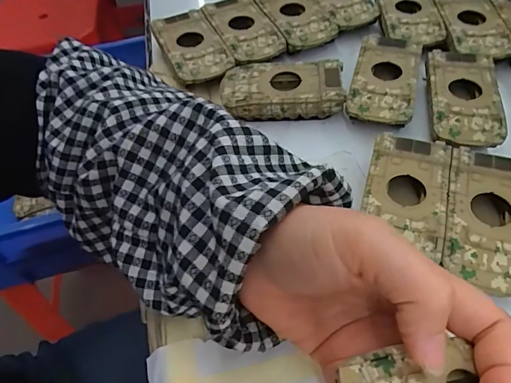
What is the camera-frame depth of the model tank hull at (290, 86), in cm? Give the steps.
Opposite edges: (219, 96), (345, 90)
True size across the line of sight ≈ 10.1 cm
Size in pixels = √((345 − 219)² + (96 − 90)²) = 126 px
Focal length ≈ 400 px
Depth = focal length × true size / size in pixels = 400 × 10.1 / 126 = 32.1 cm
